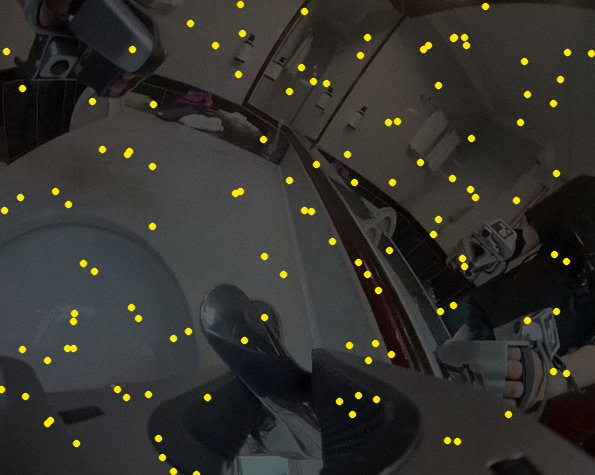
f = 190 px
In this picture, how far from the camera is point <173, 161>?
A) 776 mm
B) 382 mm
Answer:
B)
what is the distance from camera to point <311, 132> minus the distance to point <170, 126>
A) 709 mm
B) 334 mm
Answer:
A)
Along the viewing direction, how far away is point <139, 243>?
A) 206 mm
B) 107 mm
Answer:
A)
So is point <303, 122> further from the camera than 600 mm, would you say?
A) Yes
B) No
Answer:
A)
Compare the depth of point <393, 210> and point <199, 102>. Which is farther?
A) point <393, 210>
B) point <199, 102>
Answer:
A)
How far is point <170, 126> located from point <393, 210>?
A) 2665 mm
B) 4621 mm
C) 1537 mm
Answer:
C)
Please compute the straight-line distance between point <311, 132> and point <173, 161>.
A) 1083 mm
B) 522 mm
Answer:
A)
